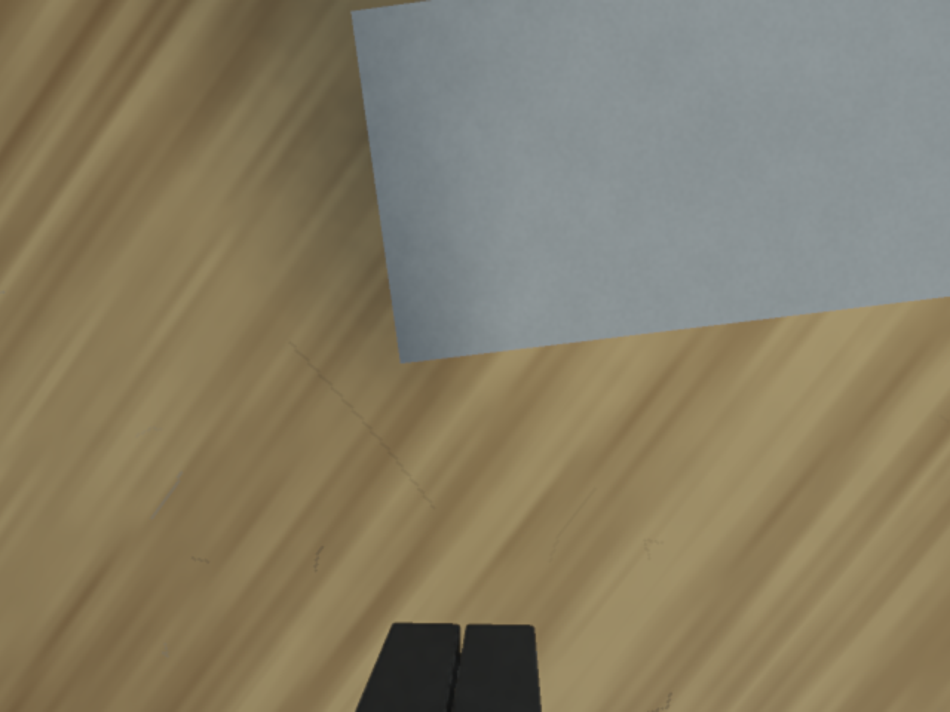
Compute the left/right, up/down and forward/back components of the move to the block, in the hand frame. Answer in meters.
Answer: 0.036 to the right, 0.073 up, 0.001 forward
Forward gap along the tool axis between gripper tips and the point at 548,524? Answer in meters. Leave out the unit.
Answer: 0.028
The point at 690,540: how do the jaws need to move on all three axes to get there? Answer in meters.
Answer: 0.036 to the right, 0.010 up, 0.027 forward
